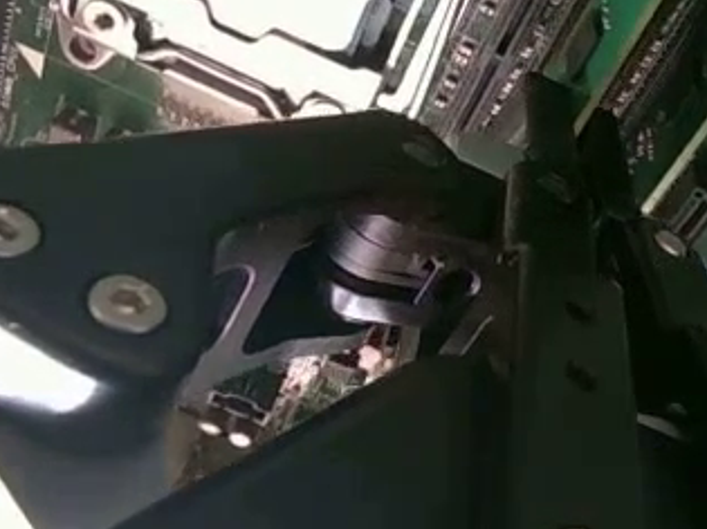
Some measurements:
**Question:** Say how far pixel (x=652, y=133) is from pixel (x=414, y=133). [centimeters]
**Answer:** 5.5 cm

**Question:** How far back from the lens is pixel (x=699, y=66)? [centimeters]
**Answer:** 14.1 cm

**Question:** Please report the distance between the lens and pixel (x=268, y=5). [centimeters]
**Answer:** 16.3 cm

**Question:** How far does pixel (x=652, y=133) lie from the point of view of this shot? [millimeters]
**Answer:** 152 mm

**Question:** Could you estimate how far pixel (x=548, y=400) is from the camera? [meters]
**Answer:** 0.080 m

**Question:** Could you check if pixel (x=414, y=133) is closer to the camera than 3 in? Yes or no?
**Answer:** No

